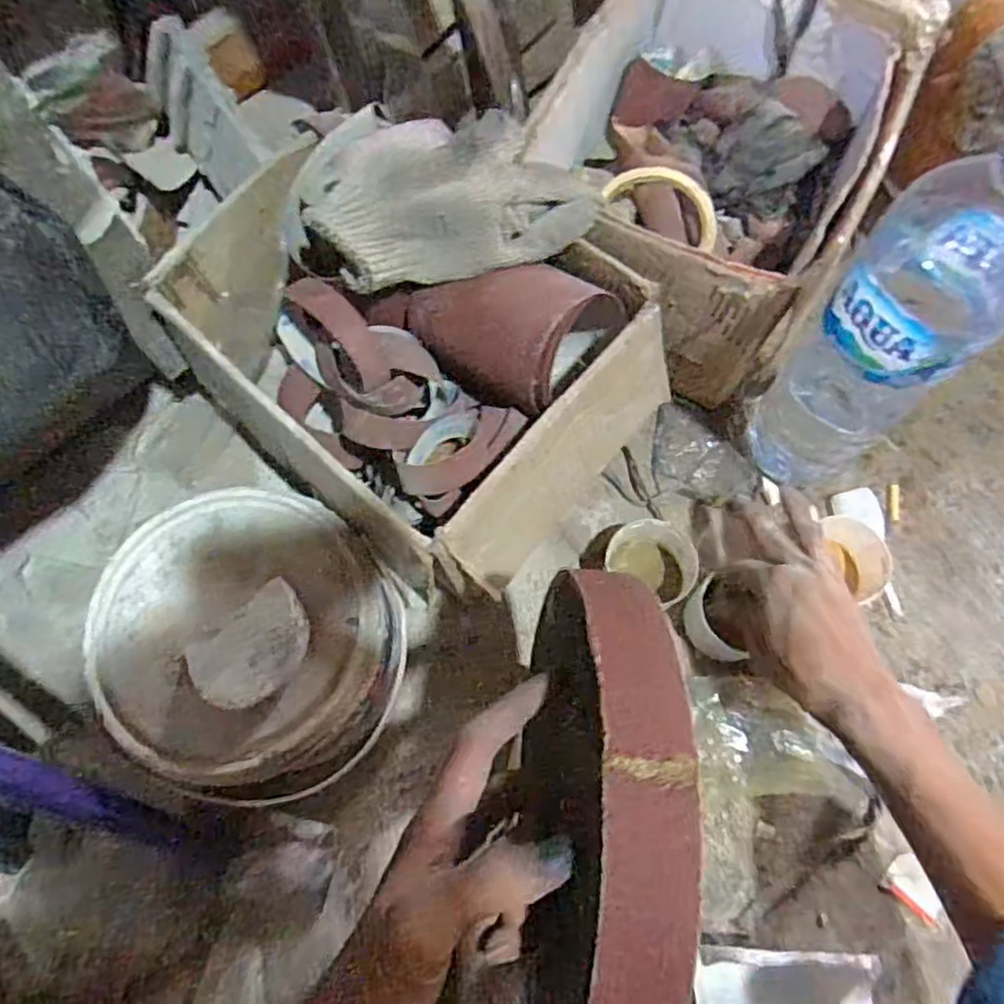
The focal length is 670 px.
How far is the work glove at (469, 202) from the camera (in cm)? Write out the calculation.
Endpoints: (297, 198), (604, 198)
Actual span ≈ 19.4 cm
Span in pixels = 604 − 297 = 307 px
Distance = focal length × actual span ÷ span in pixels = 670 × 19.4 ÷ 307 = 42.3 cm
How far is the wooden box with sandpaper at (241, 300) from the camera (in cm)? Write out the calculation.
Endpoints: (243, 184), (590, 489)
Actual span ≈ 31.6 cm
Span in pixels = √((590 − 243)² + (489 − 184)²) = 462 px
Distance = focal length × actual span ÷ span in pixels = 670 × 31.6 ÷ 462 = 45.8 cm
